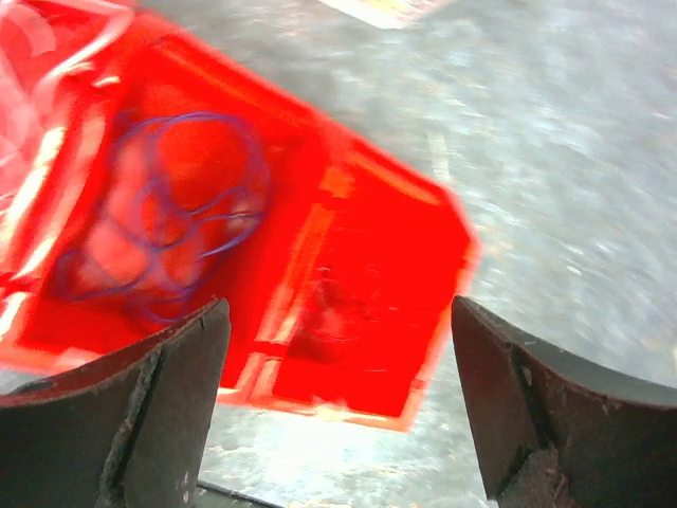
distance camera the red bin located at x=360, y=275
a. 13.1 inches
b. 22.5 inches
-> a. 13.1 inches
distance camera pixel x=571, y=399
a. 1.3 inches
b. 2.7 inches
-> b. 2.7 inches
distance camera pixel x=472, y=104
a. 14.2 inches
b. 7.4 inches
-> a. 14.2 inches
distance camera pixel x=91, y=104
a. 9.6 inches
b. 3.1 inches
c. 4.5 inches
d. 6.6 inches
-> d. 6.6 inches
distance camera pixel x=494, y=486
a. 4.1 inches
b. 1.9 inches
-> a. 4.1 inches
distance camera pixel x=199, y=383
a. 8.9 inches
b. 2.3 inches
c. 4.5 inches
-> c. 4.5 inches
